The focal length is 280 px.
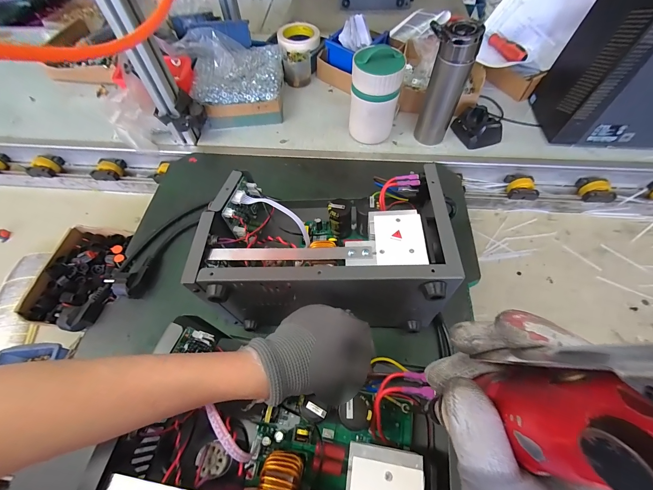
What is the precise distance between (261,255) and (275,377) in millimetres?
129

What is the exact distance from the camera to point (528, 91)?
66.8 centimetres

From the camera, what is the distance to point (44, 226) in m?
0.674

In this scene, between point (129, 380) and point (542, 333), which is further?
point (129, 380)

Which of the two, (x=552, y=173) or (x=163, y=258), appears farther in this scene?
(x=552, y=173)

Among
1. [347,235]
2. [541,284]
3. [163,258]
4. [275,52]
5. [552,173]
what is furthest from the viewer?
[275,52]

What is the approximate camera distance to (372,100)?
53.0 centimetres

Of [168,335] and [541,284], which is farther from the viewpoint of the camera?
[541,284]

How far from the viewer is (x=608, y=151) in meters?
0.597

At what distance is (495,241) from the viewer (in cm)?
57.7

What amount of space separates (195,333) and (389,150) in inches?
20.24

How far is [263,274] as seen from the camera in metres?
0.283

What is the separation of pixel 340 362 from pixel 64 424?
19.6 cm

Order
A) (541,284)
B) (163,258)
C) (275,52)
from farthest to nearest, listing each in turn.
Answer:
(275,52), (541,284), (163,258)

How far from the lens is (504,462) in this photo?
0.110m

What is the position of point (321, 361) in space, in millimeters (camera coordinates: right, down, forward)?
(-4, 105, 255)

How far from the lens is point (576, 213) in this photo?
0.599 meters

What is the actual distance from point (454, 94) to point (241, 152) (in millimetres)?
439

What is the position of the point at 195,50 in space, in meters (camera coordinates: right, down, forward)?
(-0.298, -0.443, 0.641)

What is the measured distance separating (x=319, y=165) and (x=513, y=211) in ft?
1.394

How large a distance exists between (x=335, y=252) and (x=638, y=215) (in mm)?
717

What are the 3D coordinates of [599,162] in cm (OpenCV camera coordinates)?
(57.6, -17.5, 59.4)

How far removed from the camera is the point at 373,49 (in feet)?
1.614
